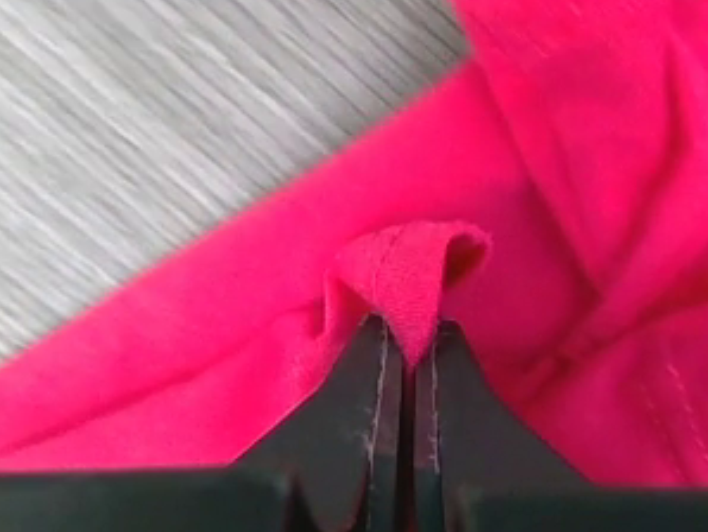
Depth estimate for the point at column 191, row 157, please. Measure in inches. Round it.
Approx. 7 inches
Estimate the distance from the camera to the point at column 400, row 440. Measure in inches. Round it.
Approx. 4 inches
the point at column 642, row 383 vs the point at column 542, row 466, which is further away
The point at column 642, row 383
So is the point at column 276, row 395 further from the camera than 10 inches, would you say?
No
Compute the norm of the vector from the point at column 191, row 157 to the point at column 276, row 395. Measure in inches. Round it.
Approx. 2 inches
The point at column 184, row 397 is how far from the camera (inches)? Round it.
Approx. 7 inches
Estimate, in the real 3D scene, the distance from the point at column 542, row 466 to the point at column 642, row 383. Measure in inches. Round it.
Approx. 3 inches
